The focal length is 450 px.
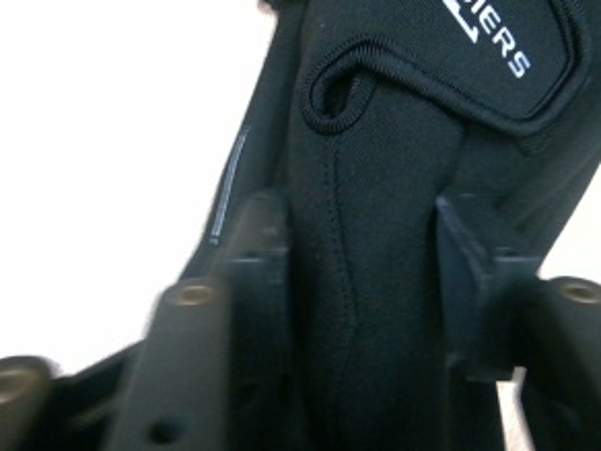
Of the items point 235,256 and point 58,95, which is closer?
point 235,256

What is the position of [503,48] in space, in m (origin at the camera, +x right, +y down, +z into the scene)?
(0.041, -0.036, 0.089)

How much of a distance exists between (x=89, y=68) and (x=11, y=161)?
32 mm

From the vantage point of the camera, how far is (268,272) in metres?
0.08

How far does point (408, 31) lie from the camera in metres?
0.09

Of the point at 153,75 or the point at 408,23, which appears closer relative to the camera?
the point at 408,23

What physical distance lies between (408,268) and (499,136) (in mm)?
34

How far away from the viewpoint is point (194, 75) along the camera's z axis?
0.12 meters

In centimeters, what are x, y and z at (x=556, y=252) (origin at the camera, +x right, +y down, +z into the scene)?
(6.3, 0.7, 10.6)

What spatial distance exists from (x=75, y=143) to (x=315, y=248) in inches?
2.91

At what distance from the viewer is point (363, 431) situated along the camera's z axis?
0.311 feet

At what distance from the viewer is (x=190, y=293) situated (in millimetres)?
72

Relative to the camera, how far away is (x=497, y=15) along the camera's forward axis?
0.09 metres

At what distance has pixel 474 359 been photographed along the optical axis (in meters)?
0.07

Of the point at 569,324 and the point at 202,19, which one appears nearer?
the point at 569,324

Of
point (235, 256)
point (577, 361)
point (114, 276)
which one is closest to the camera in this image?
point (577, 361)

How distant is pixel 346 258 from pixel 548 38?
0.06 meters

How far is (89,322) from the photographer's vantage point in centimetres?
11.6

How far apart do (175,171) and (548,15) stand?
0.09 metres

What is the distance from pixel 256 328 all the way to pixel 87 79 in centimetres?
8.6

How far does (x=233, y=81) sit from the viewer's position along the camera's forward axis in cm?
12.0

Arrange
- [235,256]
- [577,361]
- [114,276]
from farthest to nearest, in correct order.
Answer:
[114,276]
[235,256]
[577,361]

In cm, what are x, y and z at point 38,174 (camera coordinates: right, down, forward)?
(-6.9, -1.3, 12.2)
